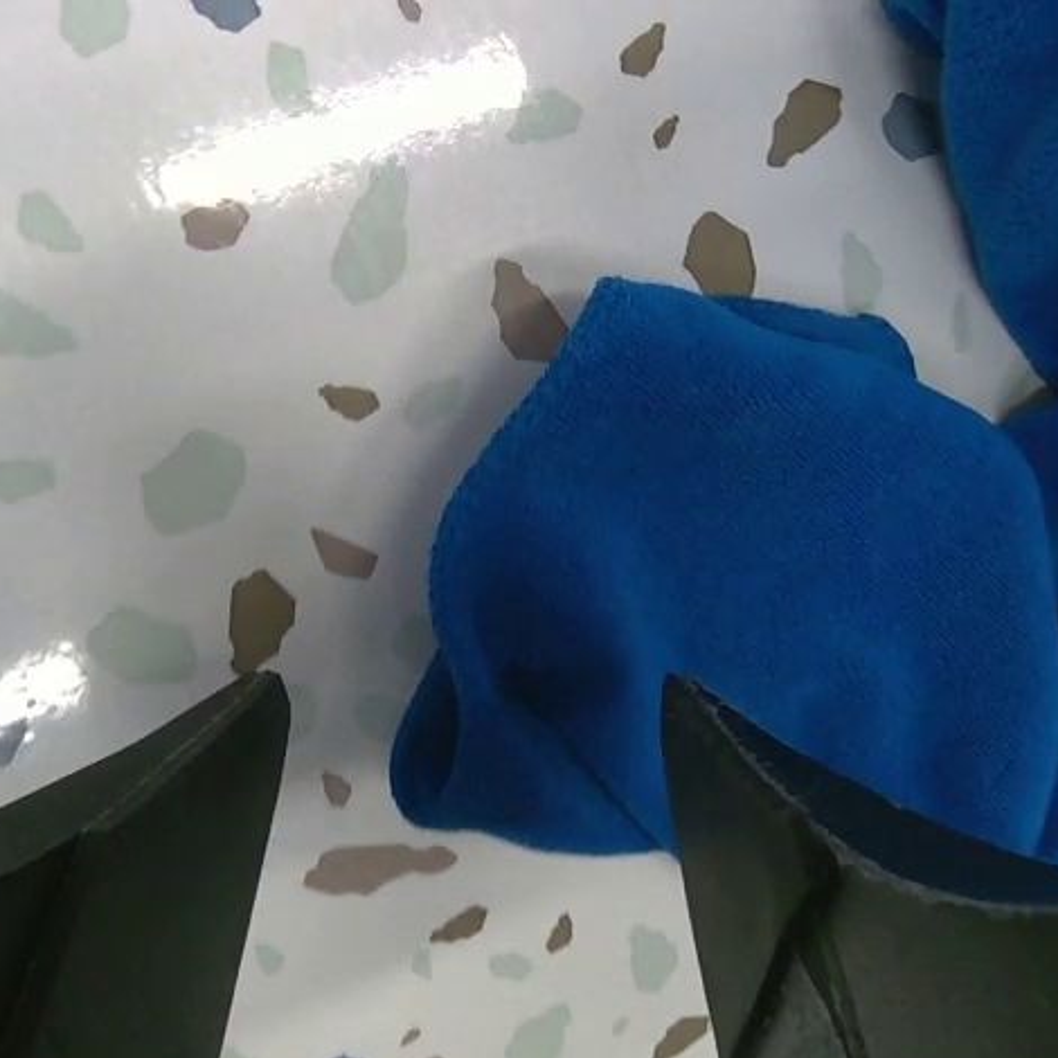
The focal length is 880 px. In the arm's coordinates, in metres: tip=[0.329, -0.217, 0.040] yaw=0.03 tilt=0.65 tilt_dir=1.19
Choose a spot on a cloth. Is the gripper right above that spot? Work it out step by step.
Cloth: pixel (962, 608)
Spot straight below the gripper: (467, 687)
Offset right in the picture ~ 0.100 m
Offset up in the picture ~ 0.006 m
Picture right, in the arm's axes = (cos(yaw), sin(yaw)) = (cos(0.03), sin(0.03)) = (1.000, 0.030)
Picture up, in the arm's axes = (-sin(yaw), cos(yaw)) = (-0.030, 1.000)
Move = offset right * picture right + offset up * picture up = 0.100 * (1.000, 0.030) + 0.006 * (-0.030, 1.000) = (0.100, 0.009) m
Target = tip + move = (0.329, -0.217) + (0.100, 0.009) = (0.429, -0.208) m
Distance to move = sqrt(0.100**2 + 0.009**2) = 0.100 m
Lined up (within 0.02 m)? 0.100 >= 0.02, so no
